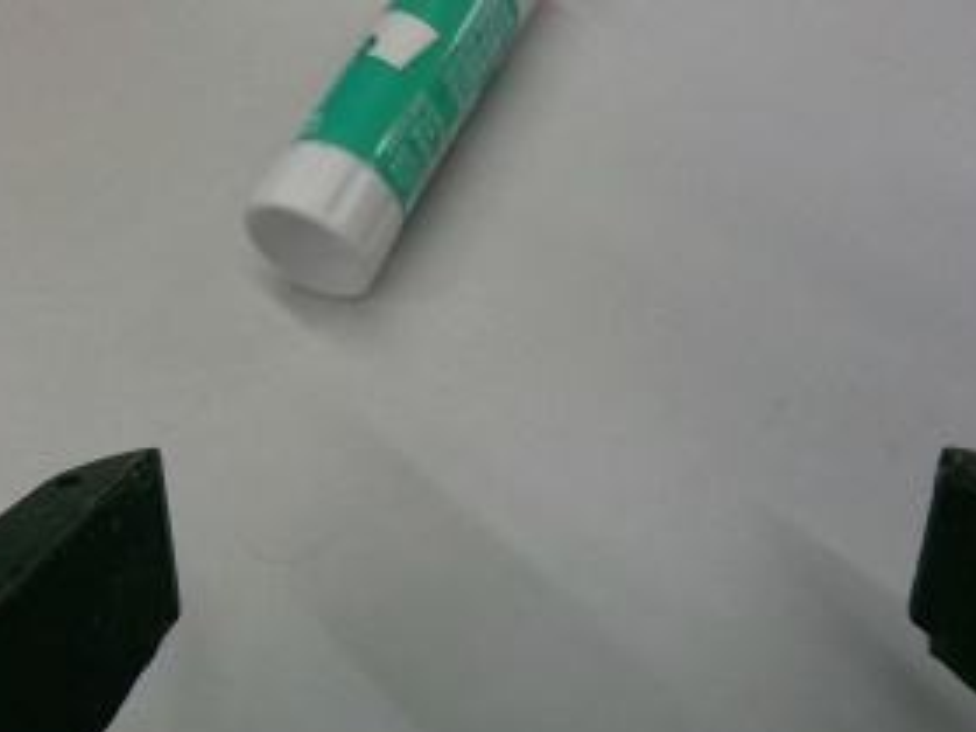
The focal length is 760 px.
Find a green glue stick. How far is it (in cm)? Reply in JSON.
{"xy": [344, 183], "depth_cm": 12.9}
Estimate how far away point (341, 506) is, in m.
0.13
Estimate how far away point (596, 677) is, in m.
0.11
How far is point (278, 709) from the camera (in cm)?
11.2
